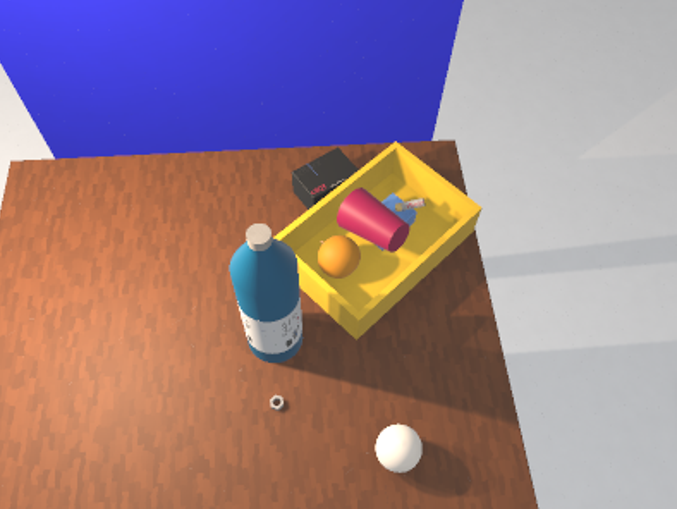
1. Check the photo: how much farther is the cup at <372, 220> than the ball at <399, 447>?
The cup at <372, 220> sits 14.0 centimetres further back.
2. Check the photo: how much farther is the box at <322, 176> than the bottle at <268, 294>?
The box at <322, 176> sits 31.6 centimetres further back.
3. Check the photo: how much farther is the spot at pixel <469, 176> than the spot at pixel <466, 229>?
The spot at pixel <469, 176> sits 129.2 centimetres further back.
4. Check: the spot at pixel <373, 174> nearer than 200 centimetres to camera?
yes
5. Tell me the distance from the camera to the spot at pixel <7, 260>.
That's 108.5 centimetres.
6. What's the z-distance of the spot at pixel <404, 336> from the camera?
Around 102.9 centimetres.
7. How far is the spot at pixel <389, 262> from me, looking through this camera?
Somewhere near 109.5 centimetres.
